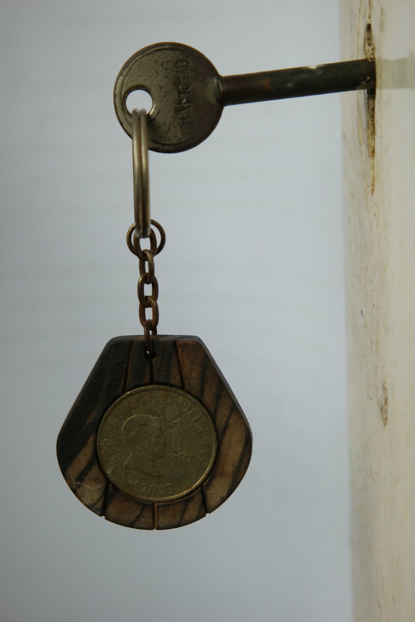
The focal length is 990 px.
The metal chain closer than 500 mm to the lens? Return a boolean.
true

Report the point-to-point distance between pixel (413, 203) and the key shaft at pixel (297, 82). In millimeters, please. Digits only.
40

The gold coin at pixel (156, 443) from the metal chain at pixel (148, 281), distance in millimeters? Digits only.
37

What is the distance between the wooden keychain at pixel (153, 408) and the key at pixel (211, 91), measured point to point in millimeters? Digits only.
72

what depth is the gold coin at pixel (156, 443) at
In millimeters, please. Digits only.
227

